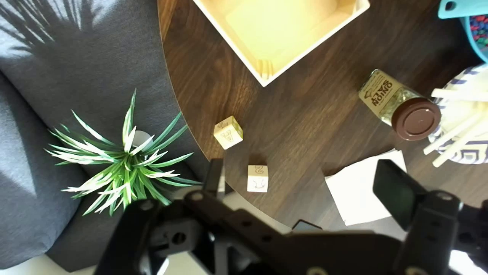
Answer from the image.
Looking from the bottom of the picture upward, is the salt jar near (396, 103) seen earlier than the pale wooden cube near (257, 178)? no
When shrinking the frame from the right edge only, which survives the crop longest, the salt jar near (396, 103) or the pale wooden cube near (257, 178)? the pale wooden cube
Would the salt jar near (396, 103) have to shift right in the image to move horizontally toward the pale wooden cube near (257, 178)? no
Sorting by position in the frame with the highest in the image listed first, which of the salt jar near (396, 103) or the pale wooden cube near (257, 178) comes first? the salt jar
